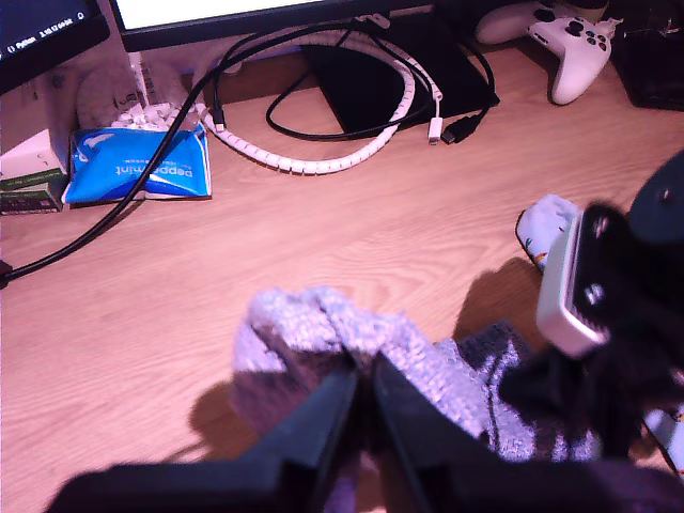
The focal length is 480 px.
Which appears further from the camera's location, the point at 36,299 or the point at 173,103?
the point at 173,103

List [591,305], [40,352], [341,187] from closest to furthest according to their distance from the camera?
[591,305]
[40,352]
[341,187]

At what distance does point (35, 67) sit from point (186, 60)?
18.8cm

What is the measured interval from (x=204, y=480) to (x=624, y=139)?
58.0cm

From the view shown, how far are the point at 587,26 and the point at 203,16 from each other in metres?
0.426

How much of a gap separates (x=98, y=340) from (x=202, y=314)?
0.074 metres

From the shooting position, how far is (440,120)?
0.500m

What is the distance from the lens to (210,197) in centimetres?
43.4

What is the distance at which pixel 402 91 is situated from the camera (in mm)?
511

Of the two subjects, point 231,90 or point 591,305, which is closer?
point 591,305

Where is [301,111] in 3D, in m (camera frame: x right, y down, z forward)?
(-0.049, -0.157, 0.505)

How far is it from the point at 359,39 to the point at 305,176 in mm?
195

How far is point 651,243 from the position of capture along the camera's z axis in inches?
7.57

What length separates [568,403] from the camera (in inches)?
10.74

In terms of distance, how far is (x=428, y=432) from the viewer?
0.088 m

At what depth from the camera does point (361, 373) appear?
11.9cm

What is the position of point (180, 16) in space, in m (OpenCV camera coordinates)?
(-0.128, -0.185, 0.367)

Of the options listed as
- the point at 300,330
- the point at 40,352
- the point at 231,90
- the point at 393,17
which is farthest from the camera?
the point at 393,17

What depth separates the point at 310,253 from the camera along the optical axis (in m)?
0.411

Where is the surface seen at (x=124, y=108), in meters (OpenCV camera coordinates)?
(-0.211, -0.144, 0.456)

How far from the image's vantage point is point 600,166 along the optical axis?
49.6cm

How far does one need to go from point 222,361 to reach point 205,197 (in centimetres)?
15.7

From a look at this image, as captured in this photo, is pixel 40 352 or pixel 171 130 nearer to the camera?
pixel 40 352
